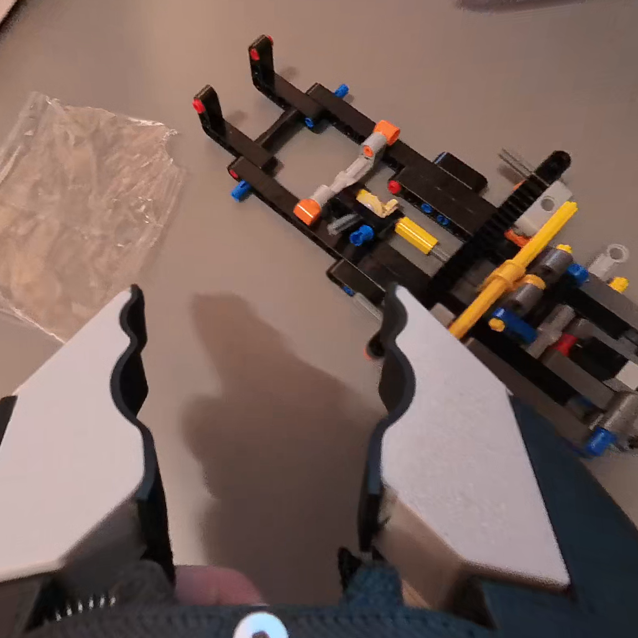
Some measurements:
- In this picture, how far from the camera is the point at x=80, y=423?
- 76 mm
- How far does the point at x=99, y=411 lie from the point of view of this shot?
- 80 mm
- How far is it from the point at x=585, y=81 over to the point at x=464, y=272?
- 126 mm
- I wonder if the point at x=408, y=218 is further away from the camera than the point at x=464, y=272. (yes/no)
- Yes
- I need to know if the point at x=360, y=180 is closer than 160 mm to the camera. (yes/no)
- No
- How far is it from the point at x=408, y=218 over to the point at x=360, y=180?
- 27 mm
